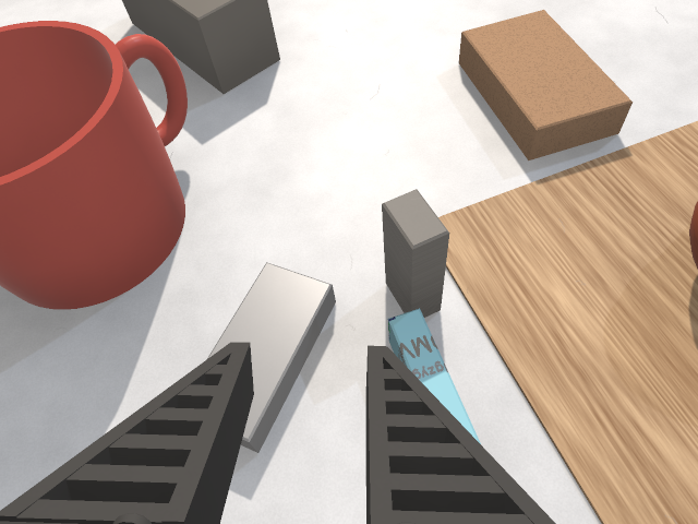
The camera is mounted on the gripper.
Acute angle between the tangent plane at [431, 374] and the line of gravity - 90 degrees
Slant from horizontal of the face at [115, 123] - 90 degrees
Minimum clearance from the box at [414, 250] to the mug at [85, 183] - 10.0 cm
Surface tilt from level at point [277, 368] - 1 degree
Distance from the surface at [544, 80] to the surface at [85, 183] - 21.6 cm
